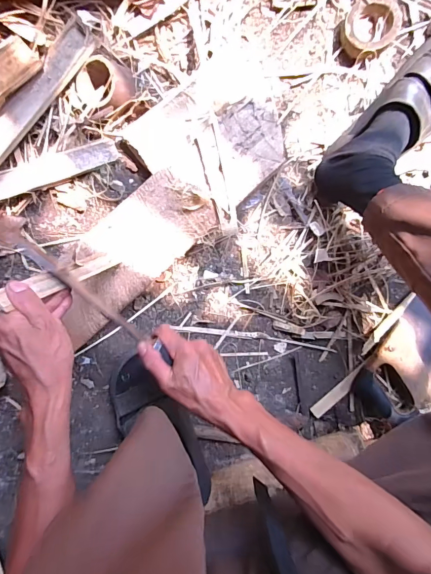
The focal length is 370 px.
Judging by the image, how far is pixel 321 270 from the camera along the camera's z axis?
62.4 centimetres

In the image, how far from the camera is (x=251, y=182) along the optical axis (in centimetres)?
55.5

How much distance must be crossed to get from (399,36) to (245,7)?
0.270 m

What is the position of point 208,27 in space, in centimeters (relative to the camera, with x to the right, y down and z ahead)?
(-1.2, -43.1, 59.0)

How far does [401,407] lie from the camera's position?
63.3cm

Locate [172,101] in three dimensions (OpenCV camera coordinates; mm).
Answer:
(-68, -293, 566)

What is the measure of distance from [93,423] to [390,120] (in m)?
0.645

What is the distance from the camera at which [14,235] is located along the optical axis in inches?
22.47

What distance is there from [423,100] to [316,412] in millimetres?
506

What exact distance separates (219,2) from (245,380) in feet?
2.077

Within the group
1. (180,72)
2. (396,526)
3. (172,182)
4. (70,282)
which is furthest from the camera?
(180,72)

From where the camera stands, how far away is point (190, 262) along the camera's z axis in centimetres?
60.3

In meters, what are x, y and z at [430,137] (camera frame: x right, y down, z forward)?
(0.352, -0.246, 0.597)

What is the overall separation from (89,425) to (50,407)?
11.22 inches

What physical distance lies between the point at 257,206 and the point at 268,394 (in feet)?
1.032

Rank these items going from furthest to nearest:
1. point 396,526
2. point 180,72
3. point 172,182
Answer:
point 180,72 > point 172,182 > point 396,526

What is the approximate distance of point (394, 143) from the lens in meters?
0.517

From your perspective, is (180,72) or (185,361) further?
(180,72)

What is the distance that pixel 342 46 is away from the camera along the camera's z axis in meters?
0.600

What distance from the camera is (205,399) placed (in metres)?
0.433

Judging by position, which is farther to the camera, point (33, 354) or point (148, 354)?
point (148, 354)

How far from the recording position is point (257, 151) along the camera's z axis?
55.1cm
